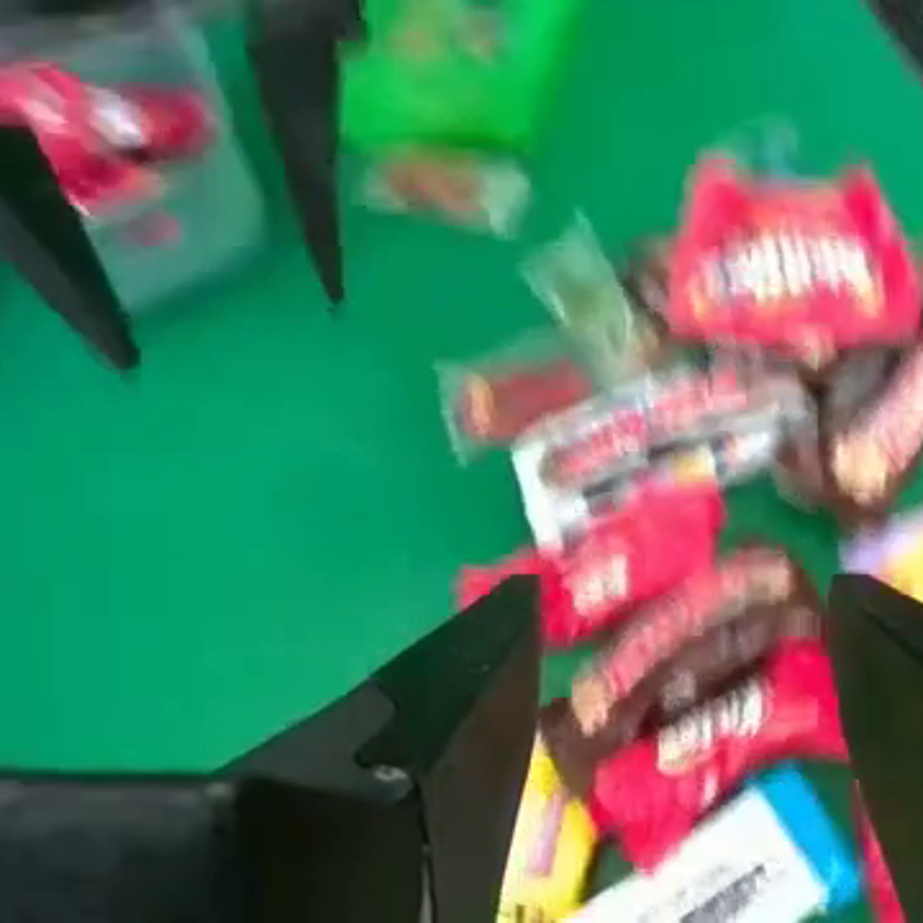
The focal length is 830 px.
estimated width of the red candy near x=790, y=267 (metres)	0.083
